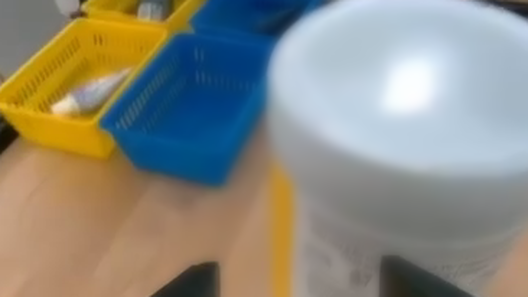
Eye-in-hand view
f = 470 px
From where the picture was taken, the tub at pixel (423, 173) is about 12.6cm away.
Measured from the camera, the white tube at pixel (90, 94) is 47.0cm away.
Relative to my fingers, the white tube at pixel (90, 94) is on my left.
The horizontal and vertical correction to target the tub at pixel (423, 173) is 3.6cm right and 1.7cm up.
